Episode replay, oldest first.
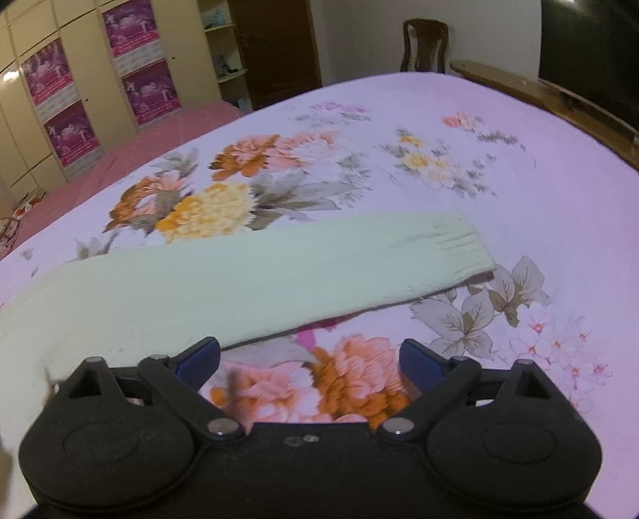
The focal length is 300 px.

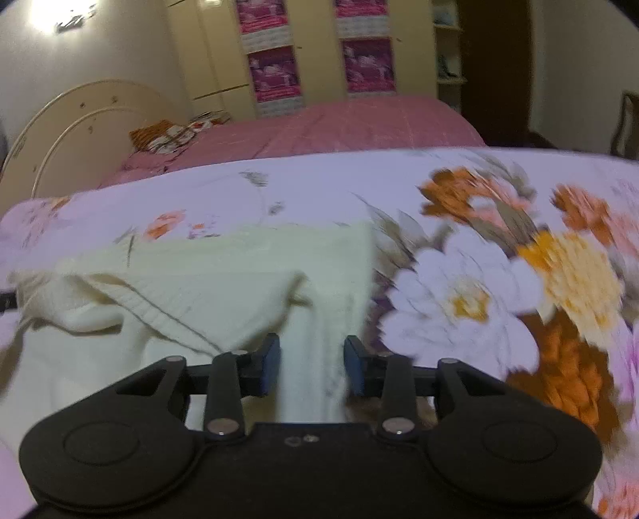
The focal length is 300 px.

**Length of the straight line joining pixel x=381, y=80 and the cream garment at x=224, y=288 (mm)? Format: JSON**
{"value_mm": 2390}

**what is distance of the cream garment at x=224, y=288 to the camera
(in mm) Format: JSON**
{"value_mm": 185}

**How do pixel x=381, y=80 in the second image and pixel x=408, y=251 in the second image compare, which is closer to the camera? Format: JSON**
{"value": "pixel x=408, y=251 in the second image"}

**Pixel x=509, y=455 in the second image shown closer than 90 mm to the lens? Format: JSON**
{"value": true}

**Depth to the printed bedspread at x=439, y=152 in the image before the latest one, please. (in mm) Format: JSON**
{"value_mm": 295}

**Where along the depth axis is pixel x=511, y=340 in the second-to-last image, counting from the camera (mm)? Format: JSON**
{"value_mm": 153}

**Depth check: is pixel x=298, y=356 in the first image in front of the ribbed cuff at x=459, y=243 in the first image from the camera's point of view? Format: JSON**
{"value": true}

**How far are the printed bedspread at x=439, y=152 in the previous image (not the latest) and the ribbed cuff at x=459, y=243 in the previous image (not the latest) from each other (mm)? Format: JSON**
{"value_mm": 146}

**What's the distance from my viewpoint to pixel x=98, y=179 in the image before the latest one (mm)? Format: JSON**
{"value_mm": 1153}

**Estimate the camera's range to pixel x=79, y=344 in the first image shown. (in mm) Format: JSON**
{"value_mm": 195}

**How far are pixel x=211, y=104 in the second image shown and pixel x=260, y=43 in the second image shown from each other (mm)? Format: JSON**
{"value_mm": 713}

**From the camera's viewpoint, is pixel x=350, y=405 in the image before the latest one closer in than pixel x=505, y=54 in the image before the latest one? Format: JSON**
{"value": true}

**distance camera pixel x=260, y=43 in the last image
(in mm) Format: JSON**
{"value_mm": 1803}

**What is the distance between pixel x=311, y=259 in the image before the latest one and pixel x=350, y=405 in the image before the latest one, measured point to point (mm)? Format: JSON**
{"value_mm": 111}

